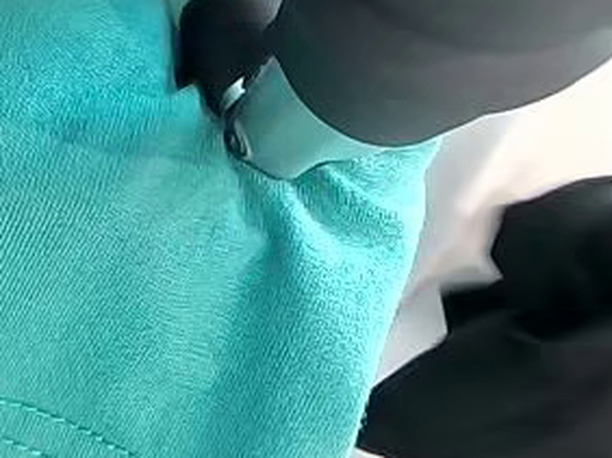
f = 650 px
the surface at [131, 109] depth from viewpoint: 9.4 cm.
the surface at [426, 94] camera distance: 7.8 cm.
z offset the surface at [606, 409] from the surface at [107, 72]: 21.2 cm.
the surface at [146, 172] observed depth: 9.6 cm.
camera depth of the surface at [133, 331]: 9.9 cm.
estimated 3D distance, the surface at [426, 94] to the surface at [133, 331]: 5.4 cm.
